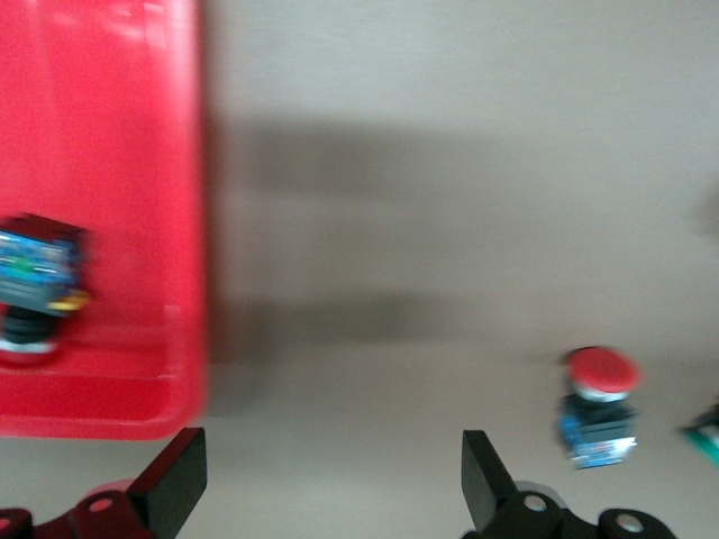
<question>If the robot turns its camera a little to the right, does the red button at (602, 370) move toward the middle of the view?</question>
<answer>yes</answer>
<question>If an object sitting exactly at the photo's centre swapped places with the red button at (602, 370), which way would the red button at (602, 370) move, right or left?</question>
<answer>left</answer>
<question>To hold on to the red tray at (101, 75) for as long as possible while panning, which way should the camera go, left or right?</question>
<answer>left</answer>
